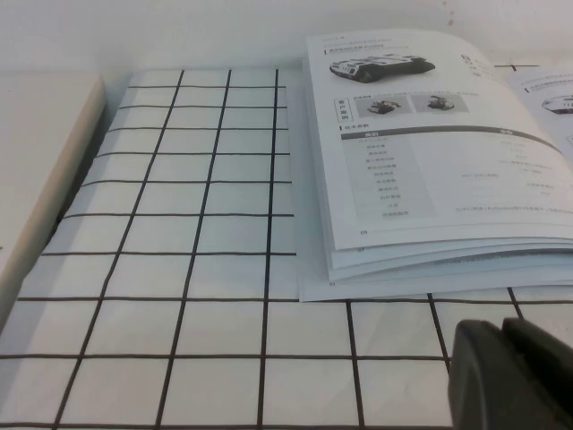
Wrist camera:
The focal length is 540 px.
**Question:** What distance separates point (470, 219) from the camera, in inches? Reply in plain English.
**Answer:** In camera coordinates, point (470, 219) has a depth of 12.4 inches.

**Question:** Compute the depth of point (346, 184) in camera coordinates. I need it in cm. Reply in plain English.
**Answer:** Point (346, 184) appears at a camera distance of 34.8 centimeters.

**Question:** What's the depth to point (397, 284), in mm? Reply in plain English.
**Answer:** The depth of point (397, 284) is 325 millimeters.

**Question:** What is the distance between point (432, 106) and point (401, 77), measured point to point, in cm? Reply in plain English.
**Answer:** The distance of point (432, 106) from point (401, 77) is about 5.2 centimeters.

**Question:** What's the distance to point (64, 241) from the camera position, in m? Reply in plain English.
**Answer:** The camera sees point (64, 241) at a depth of 0.360 meters.

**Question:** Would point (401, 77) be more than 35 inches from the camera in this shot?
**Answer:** No.

